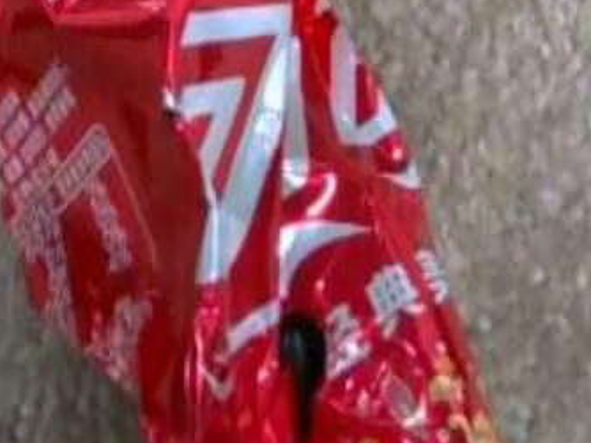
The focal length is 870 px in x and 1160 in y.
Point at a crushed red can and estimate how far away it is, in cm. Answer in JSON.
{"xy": [209, 179], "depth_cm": 10.3}
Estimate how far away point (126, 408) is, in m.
0.141
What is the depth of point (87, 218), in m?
0.110
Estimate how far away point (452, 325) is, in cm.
12.2
